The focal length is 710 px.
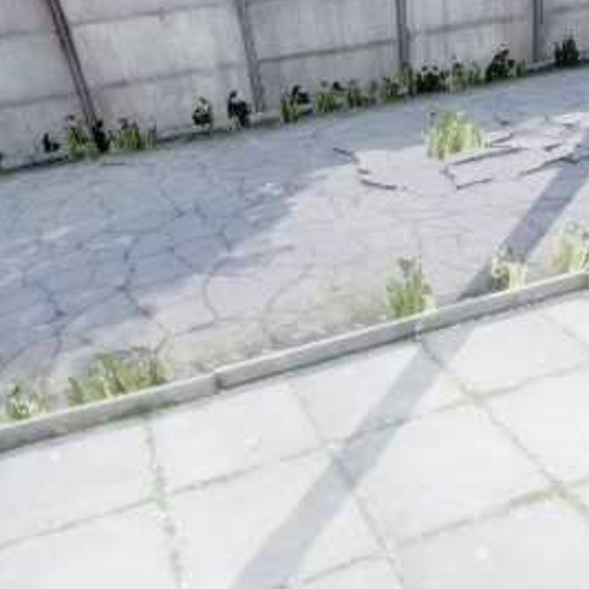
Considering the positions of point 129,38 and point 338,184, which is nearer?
point 338,184

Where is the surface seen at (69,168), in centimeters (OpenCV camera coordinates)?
(-346, -186, 1227)

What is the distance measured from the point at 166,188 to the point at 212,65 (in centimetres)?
401

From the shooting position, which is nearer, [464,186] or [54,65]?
[464,186]

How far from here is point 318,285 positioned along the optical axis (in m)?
6.45

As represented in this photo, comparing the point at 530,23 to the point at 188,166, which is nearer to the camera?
the point at 188,166

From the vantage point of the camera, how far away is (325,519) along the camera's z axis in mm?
3605

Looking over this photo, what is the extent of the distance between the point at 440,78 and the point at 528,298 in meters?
9.30

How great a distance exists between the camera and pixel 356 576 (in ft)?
10.5

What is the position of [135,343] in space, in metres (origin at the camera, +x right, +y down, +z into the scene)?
(-1.25, 0.44, 5.98)

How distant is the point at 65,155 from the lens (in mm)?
12941

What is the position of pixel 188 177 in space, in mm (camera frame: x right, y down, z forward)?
(-1409, -1548, 10675)

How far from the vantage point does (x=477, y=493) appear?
140 inches

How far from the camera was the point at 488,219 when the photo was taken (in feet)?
24.0

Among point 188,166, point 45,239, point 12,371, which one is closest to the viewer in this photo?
point 12,371

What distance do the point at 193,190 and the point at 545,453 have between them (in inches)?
281

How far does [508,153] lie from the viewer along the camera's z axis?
9.44 m

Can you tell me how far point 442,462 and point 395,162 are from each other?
6.47 metres

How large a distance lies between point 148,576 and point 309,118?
35.6 ft

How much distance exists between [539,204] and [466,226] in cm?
93

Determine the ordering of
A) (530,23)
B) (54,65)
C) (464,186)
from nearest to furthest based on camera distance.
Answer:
(464,186) < (54,65) < (530,23)

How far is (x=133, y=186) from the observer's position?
35.0 feet

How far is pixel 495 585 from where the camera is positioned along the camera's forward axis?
9.75 ft
